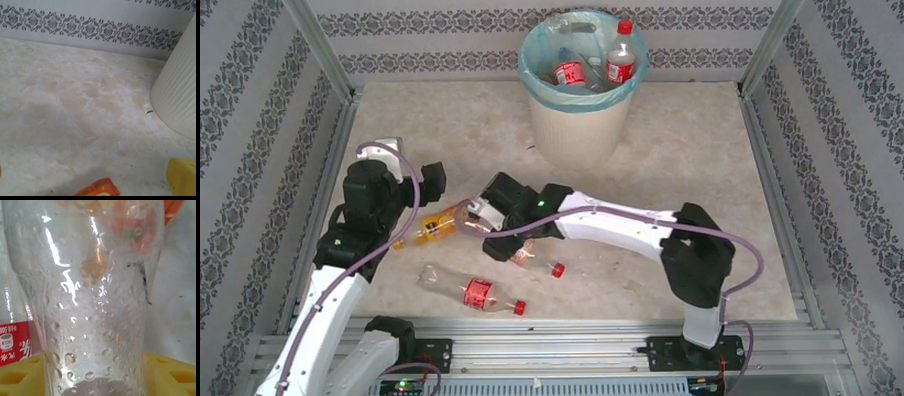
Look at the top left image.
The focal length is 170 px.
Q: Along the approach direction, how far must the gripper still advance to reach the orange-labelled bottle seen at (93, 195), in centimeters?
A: 10 cm.
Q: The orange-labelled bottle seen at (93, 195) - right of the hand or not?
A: Yes.
